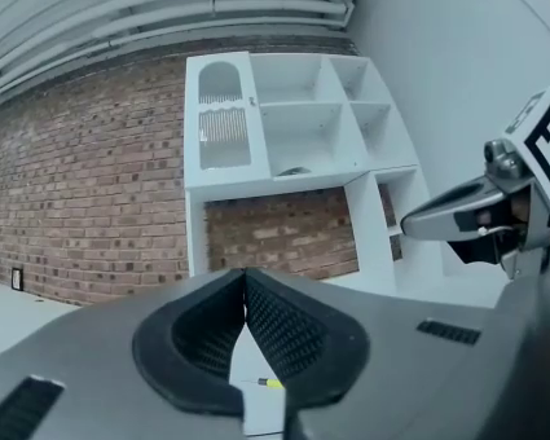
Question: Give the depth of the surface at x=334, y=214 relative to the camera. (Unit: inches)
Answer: 40.7 inches

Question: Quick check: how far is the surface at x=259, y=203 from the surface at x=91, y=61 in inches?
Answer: 73.8 inches

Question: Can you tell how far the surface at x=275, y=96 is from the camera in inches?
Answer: 38.9 inches

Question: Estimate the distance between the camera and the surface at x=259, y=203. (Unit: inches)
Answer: 38.3 inches

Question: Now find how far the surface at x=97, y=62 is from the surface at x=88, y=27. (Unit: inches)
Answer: 12.4 inches

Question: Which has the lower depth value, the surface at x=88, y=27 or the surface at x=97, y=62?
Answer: the surface at x=88, y=27

